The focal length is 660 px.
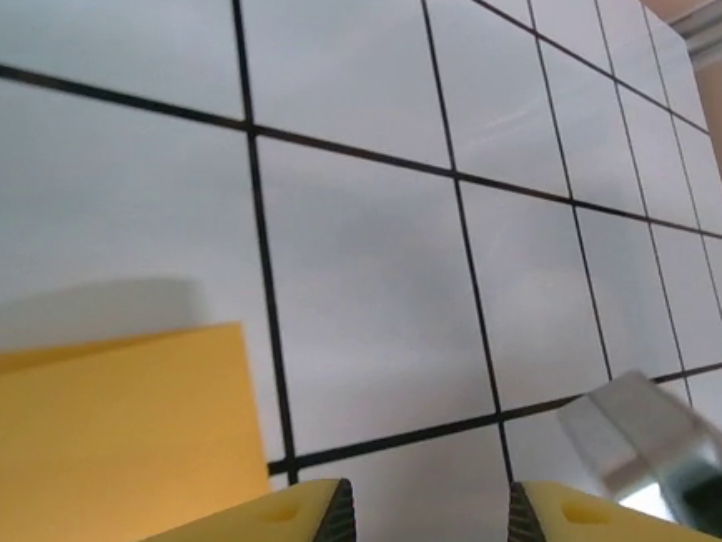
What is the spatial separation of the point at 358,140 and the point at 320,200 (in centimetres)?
3.3

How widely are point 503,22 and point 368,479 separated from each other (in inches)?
9.74

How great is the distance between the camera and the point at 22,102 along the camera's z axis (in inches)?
6.29

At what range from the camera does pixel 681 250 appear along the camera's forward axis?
44.0 centimetres

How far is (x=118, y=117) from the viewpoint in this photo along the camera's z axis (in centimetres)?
17.6

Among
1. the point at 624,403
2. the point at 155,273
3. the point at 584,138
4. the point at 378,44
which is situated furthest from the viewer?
the point at 584,138

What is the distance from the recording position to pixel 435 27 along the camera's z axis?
0.954 feet

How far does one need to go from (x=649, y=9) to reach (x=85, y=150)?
20.30 inches

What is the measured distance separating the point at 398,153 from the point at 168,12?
0.309 ft

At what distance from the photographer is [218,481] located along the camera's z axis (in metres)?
0.168

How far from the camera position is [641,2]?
1.693 feet

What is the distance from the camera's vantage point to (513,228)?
0.293 m

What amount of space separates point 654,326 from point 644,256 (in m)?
0.045

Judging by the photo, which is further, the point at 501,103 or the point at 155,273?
the point at 501,103

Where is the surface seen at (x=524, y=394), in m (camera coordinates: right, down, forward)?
(0.068, 0.051, 0.267)

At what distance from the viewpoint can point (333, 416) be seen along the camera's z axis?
198 millimetres

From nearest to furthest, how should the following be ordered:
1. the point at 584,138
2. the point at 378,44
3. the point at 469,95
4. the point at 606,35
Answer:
the point at 378,44
the point at 469,95
the point at 584,138
the point at 606,35

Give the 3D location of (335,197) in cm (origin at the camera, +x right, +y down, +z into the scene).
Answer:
(-0.8, -2.5, 22.1)

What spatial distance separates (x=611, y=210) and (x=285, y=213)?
0.239m

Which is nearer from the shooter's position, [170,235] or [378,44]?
[170,235]

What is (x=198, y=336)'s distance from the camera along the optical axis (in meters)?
0.175

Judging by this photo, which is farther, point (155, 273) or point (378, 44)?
point (378, 44)

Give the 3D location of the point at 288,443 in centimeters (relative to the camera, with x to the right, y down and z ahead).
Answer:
(-2.0, 4.8, 18.5)
